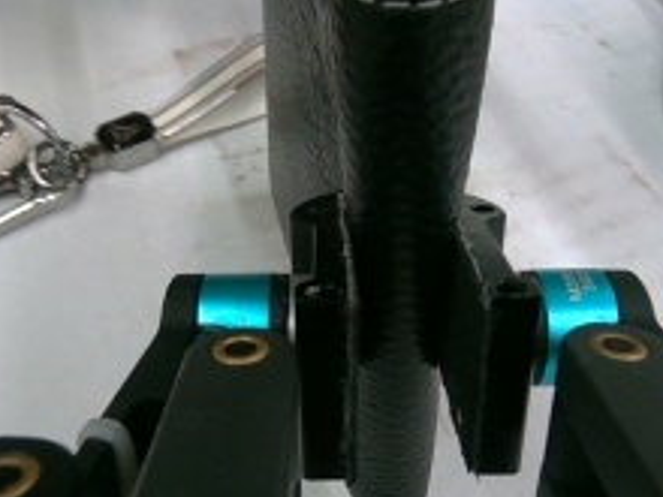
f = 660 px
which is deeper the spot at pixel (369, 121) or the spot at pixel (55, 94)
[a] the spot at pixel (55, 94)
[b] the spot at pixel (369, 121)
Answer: [a]
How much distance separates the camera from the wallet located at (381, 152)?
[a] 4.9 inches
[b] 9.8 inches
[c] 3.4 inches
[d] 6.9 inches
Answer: [c]
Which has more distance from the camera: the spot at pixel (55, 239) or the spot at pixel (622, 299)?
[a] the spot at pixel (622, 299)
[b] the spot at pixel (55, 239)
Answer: [b]
